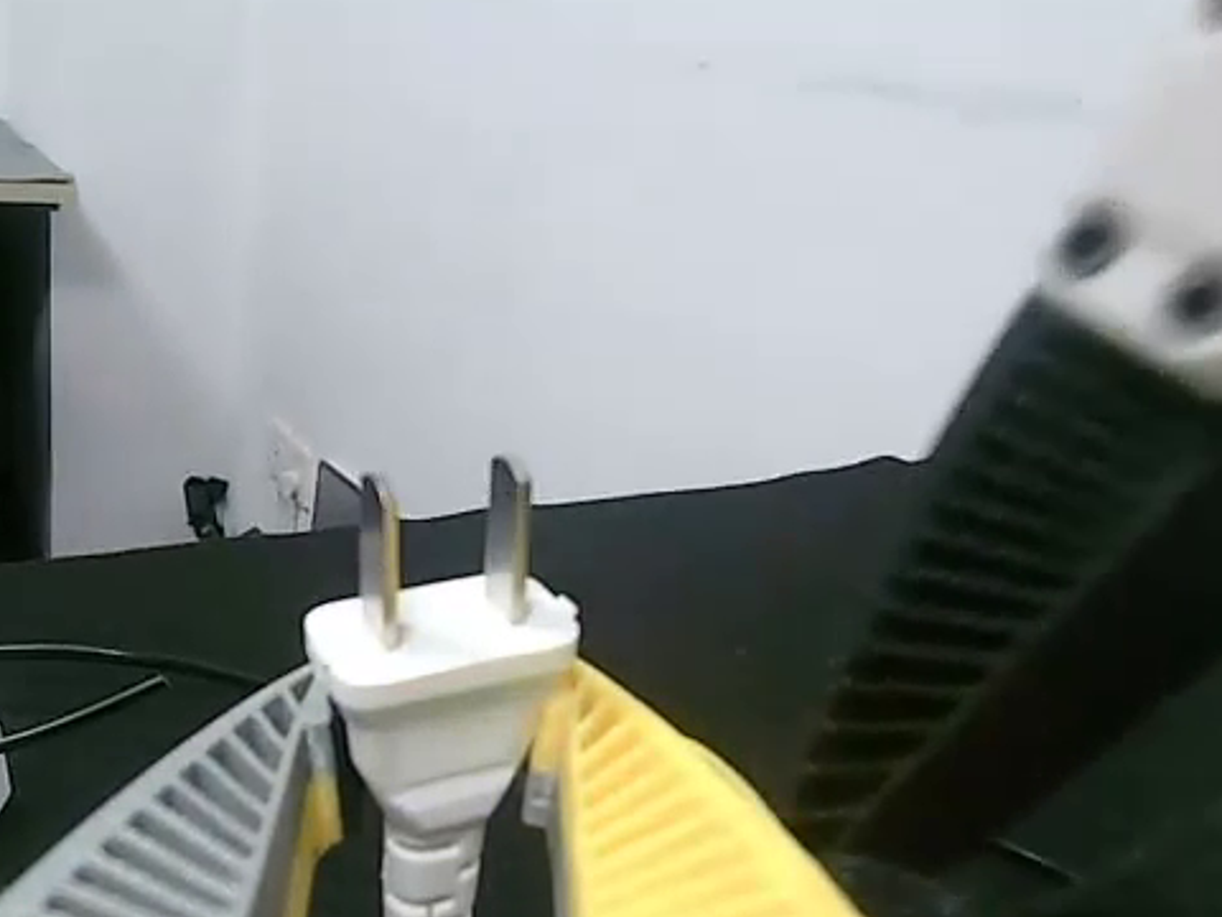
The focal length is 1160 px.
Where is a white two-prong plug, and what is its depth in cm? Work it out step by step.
Position in the image: (426, 648)
Edge pixels: (345, 729), (569, 669)
Size in pixels = √((569 - 345)² + (729 - 669)²) = 232 px
Actual size ≈ 2.3 cm
Depth = focal length × actual size / size in pixels = 1160 × 2.3 / 232 = 11.5 cm
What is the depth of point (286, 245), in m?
1.335
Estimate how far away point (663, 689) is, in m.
0.374
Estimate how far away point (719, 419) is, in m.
0.818
